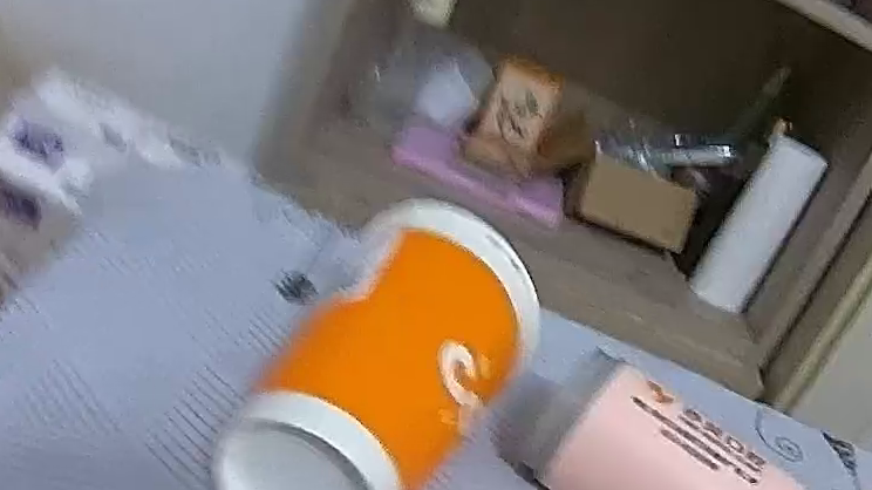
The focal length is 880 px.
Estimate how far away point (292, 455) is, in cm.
26.1
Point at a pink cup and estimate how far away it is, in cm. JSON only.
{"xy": [638, 460], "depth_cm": 34.0}
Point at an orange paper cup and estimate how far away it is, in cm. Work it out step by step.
Pixel: (390, 369)
Edge pixels: (299, 327), (457, 445)
Span in pixels = sqrt((457 - 299)**2 + (445 - 327)**2) = 197 px
Actual span ~ 6.7 cm
Distance from the camera = focal length * actual span / span in pixels = 880 * 6.7 / 197 = 29.9 cm
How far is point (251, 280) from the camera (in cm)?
40.8
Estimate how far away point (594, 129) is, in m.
0.957
